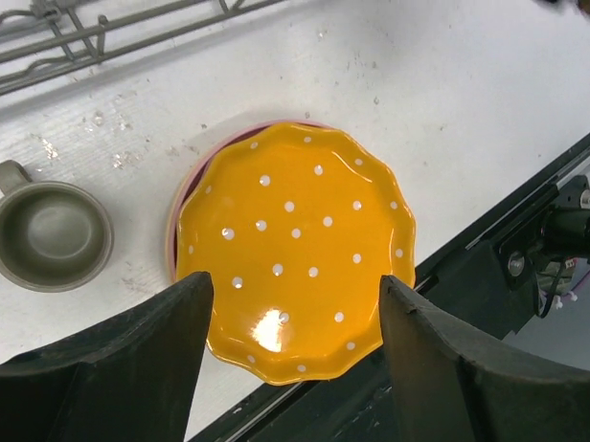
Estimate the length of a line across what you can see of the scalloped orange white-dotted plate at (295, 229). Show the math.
Physical span ≈ 19.1 cm
Edges: (245, 140), (350, 367)
Span in pixels = √((350 − 245)² + (367 − 140)²) = 250 px
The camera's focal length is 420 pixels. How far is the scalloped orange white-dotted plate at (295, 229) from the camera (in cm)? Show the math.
Distance from the camera = focal length × physical span ÷ span in pixels = 420 × 19.1 ÷ 250 = 32.1 cm
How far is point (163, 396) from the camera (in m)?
0.101
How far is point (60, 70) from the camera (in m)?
0.282
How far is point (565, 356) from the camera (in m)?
0.593
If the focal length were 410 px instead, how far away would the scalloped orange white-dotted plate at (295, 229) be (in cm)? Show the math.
Distance from the camera = focal length × physical span ÷ span in pixels = 410 × 19.1 ÷ 250 = 31.3 cm
